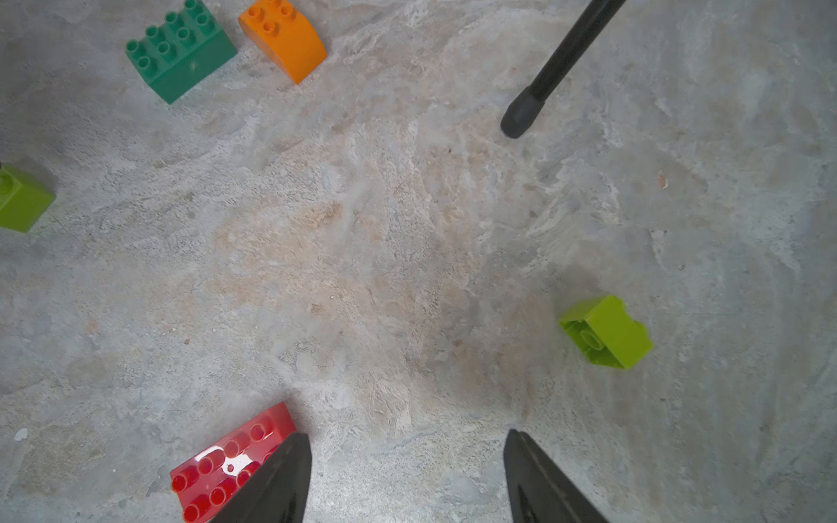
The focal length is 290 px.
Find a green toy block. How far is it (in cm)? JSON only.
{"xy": [181, 49], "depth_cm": 20.6}
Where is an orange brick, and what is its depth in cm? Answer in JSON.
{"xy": [277, 28], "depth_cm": 20.4}
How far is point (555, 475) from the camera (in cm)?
7.2
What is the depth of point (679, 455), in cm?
17.0
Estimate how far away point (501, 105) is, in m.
0.21
